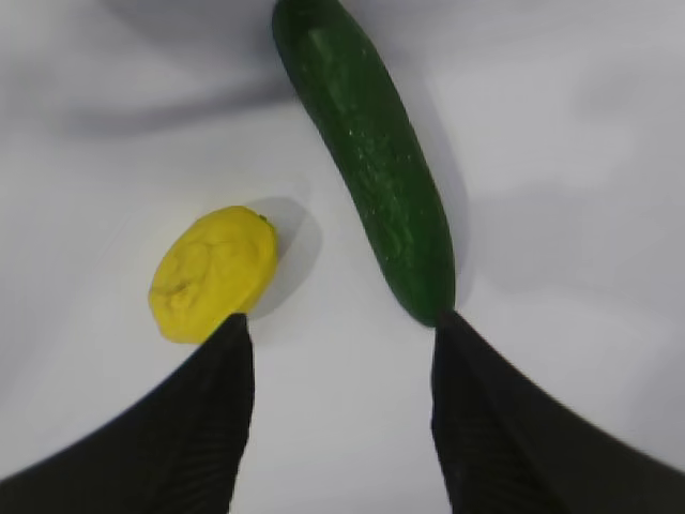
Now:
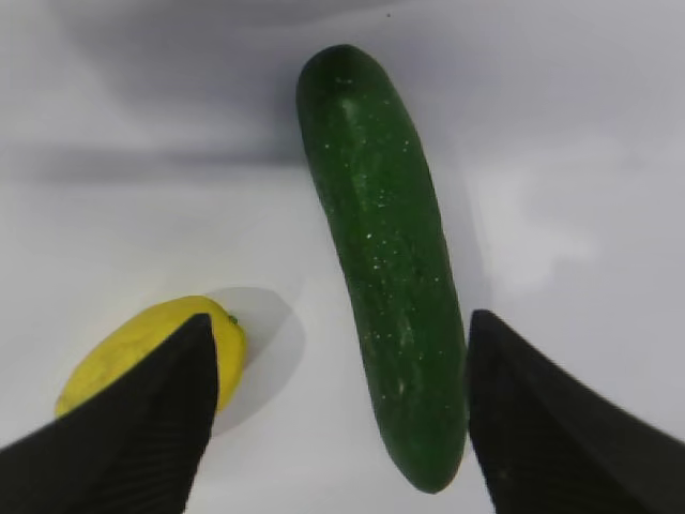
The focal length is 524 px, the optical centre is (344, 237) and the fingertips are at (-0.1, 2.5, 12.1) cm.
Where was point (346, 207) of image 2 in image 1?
[329, 114]
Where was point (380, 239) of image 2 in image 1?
[359, 133]
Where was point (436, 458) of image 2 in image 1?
[432, 292]
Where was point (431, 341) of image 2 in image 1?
[413, 204]
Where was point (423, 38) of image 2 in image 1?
out of view
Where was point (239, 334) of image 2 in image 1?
[270, 230]
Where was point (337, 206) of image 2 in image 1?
[323, 115]
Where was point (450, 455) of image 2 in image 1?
[443, 290]
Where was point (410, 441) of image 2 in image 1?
[410, 283]
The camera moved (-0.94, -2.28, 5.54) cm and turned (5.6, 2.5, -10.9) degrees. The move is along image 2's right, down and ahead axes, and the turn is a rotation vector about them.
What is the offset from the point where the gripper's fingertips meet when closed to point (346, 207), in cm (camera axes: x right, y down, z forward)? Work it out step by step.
Same point in image 1: (329, 114)
Lens distortion: small
Without the rotation = (329, 114) rotated by (-5.6, -2.5, 10.9) degrees = (325, 164)
Parallax in y = 164 − 207 = -43 px
Pixels from centre = 164 − 237 = -73 px
Depth = (focal length × move down − pixels from centre × move ahead) / parallax = (524 × (-2.28) − (-73) × 5.54) / (-43) = (-1194.72 − (-404.42)) / (-43) = -790.3 / (-43) = 18.4 cm
Right of the camera = (x − centre x) × depth / focal length = (346 − 344) × 18.4 / 524 = 0.1 cm
Down from the camera = (y − centre y) × depth / focal length = (207 − 237) × 18.4 / 524 = -1.1 cm
Offset = (right, down, depth) − fingertips = (0.1, -1.1, 18.4) − (-0.1, 2.5, 12.1) = (0.2, -3.6, 6.3) cm
Between the fingers? no
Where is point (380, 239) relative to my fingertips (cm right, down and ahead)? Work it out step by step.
Same point in image 1: (359, 133)
Lens distortion: small
Without the rotation = (359, 133) rotated by (-5.6, -2.5, 10.9) degrees = (350, 188)
Parallax in y = 188 − 239 = -51 px
Pixels from centre = 188 − 237 = -49 px
Depth = (focal length × move down − pixels from centre × move ahead) / parallax = (524 × (-2.28) − (-49) × 5.54) / (-51) = (-1194.72 − (-271.46)) / (-51) = -923.26 / (-51) = 18.1 cm
Right of the camera = (x − centre x) × depth / focal length = (380 − 344) × 18.1 / 524 = 1.2 cm
Down from the camera = (y − centre y) × depth / focal length = (239 − 237) × 18.1 / 524 = 0.1 cm
Offset = (right, down, depth) − fingertips = (1.2, 0.1, 18.1) − (-0.1, 2.5, 12.1) = (1.3, -2.4, 6.0) cm
Between the fingers? no
